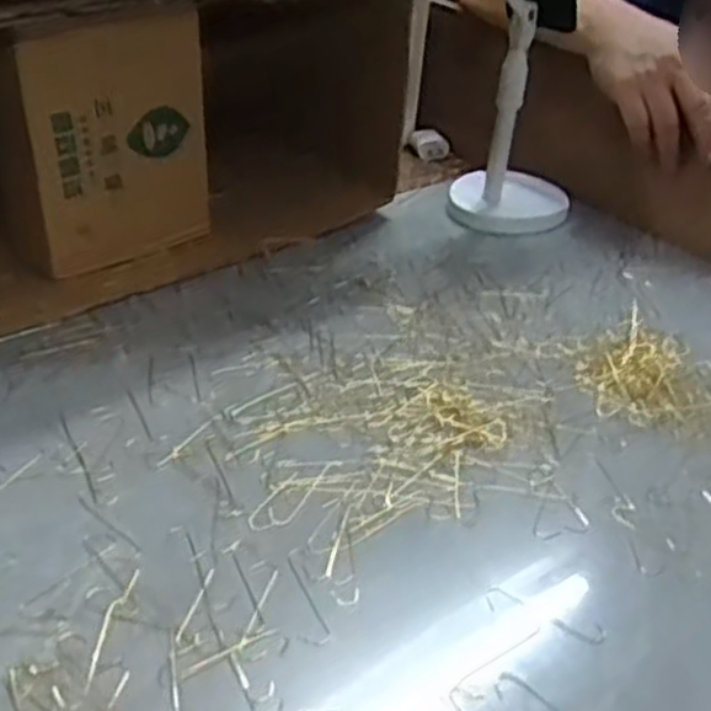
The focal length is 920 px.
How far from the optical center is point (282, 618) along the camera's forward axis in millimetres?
469

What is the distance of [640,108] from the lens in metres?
0.854

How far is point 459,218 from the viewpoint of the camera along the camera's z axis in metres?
0.896

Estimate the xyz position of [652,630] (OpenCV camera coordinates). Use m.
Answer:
(0.155, 0.143, 0.478)

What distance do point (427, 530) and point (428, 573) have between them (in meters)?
0.033

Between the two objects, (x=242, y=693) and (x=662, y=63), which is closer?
(x=242, y=693)

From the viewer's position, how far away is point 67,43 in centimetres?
65.1

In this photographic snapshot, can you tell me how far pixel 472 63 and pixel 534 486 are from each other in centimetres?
67.6

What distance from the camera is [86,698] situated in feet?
1.390

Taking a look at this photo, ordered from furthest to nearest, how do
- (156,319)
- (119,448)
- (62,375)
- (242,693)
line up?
(156,319) → (62,375) → (119,448) → (242,693)

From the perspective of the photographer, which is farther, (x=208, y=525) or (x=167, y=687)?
(x=208, y=525)

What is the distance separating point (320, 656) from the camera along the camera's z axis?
0.451 metres

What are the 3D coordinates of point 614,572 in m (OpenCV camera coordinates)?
(0.143, 0.120, 0.508)

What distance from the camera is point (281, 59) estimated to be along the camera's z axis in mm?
855

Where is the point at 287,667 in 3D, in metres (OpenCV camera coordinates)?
(-0.033, 0.149, 0.443)

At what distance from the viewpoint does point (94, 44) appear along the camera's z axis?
66.2 centimetres

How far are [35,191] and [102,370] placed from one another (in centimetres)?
15.6

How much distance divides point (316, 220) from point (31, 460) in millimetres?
443

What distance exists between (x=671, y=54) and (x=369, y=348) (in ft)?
1.383

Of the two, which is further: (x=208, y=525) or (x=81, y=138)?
(x=81, y=138)

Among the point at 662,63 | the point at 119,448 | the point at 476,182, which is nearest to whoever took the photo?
the point at 119,448

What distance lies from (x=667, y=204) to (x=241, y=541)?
1.946 feet

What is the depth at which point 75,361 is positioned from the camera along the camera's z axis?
651 mm
